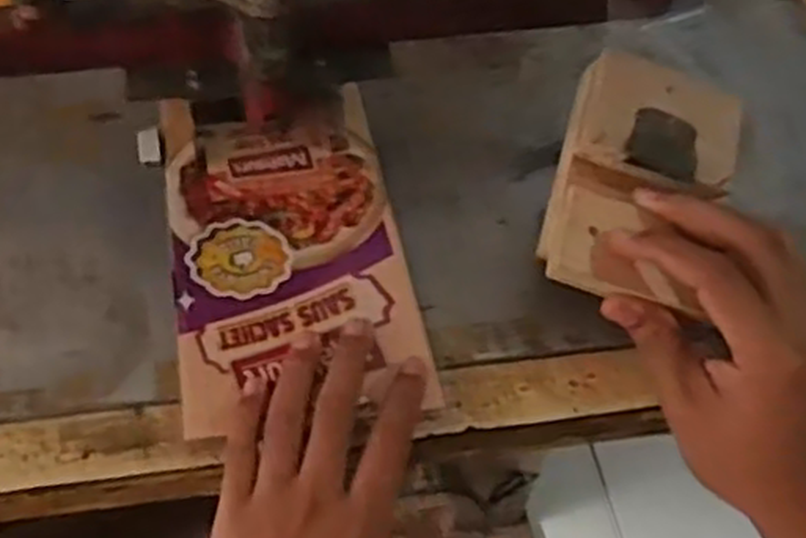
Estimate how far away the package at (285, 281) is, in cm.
52.3
